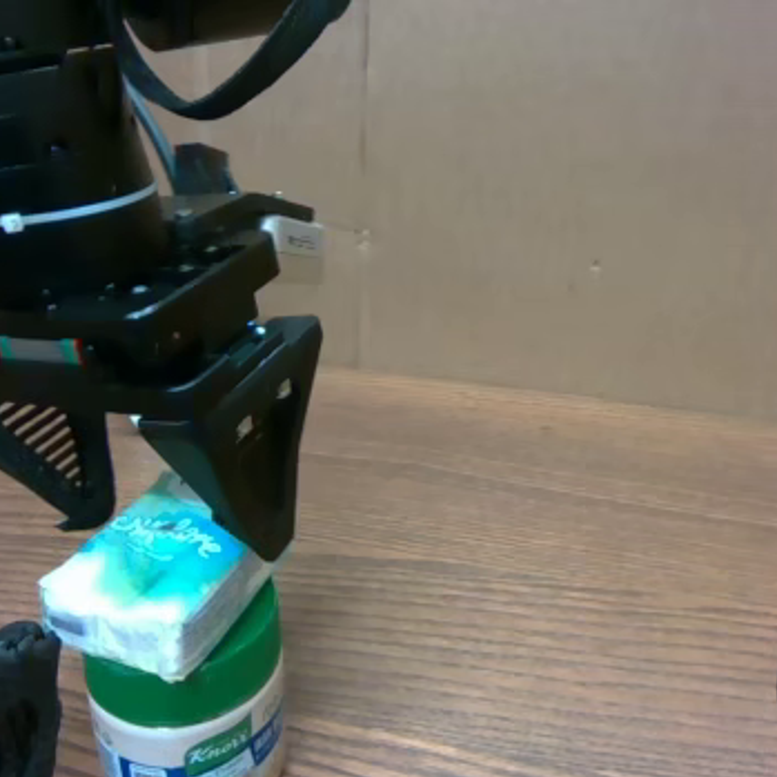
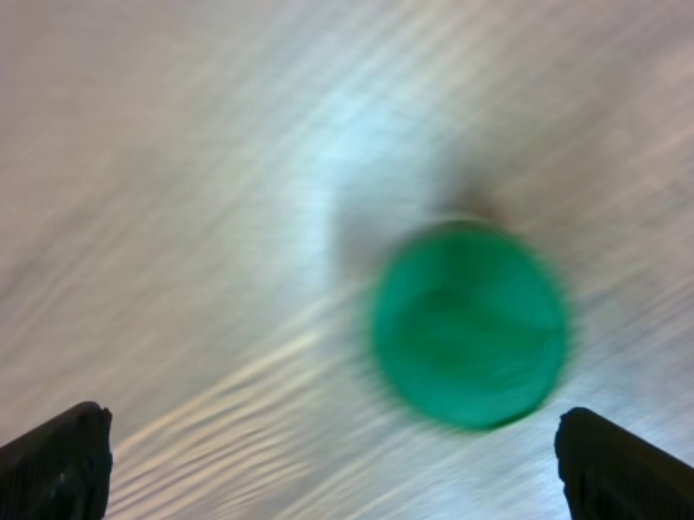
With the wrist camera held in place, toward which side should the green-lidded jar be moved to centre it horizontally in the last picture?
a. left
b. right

a. left

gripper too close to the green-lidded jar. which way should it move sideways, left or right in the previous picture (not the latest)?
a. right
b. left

a. right

